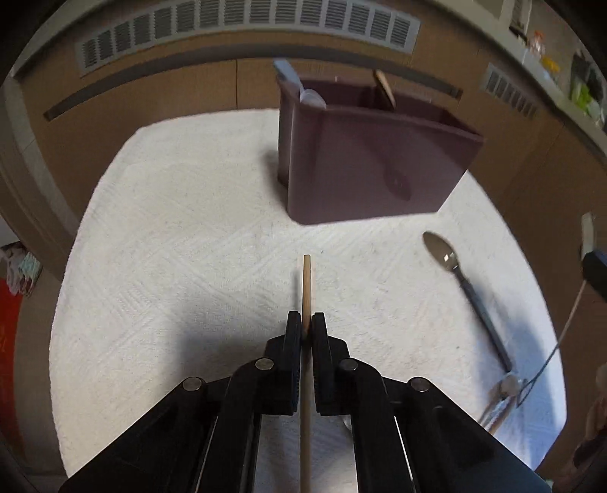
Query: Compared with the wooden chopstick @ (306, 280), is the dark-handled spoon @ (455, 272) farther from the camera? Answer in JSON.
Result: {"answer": true}
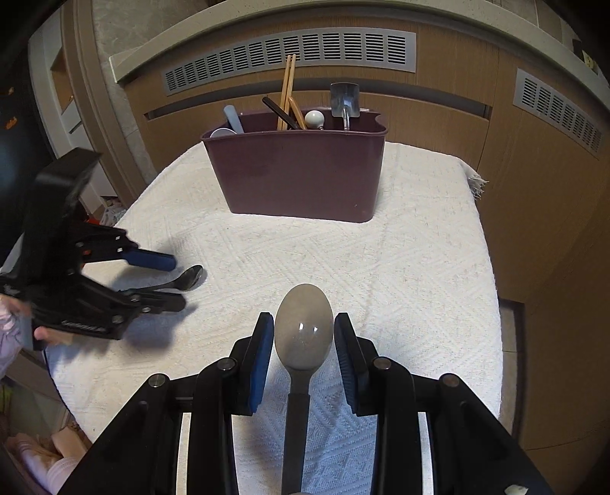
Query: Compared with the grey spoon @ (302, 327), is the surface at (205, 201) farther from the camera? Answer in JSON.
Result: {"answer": true}
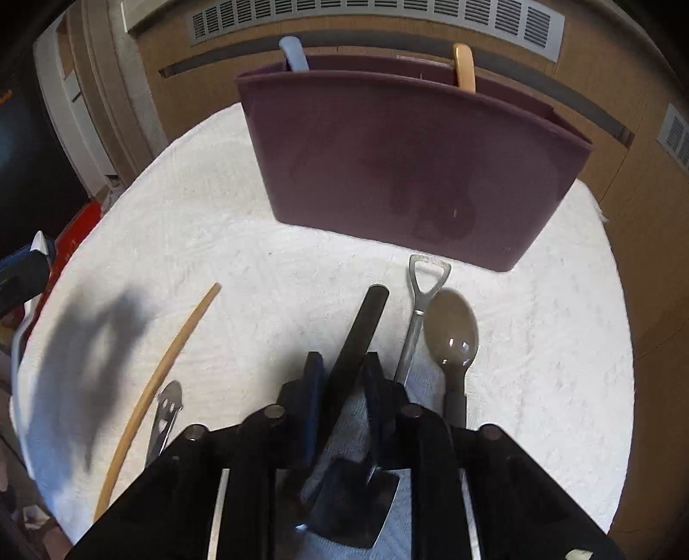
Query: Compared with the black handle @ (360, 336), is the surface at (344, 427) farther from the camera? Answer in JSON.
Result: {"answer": false}
